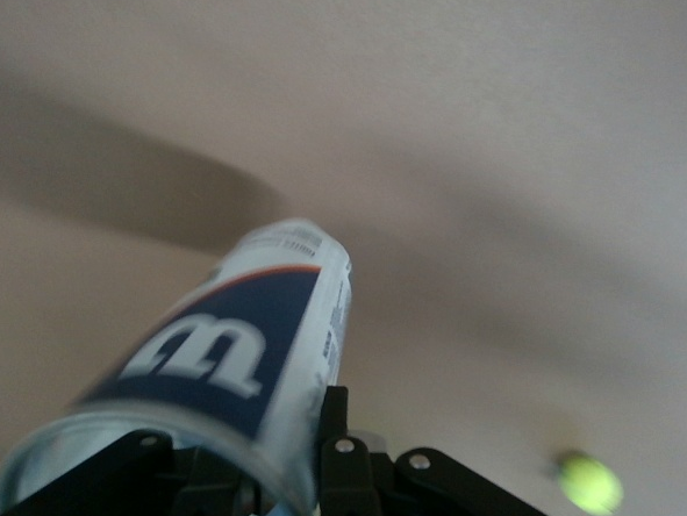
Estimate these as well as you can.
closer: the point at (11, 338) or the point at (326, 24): The point at (326, 24)
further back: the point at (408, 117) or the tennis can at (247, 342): The point at (408, 117)
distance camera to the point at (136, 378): 12.4 cm
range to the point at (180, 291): 38.4 cm
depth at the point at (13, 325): 37.3 cm
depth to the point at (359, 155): 35.1 cm
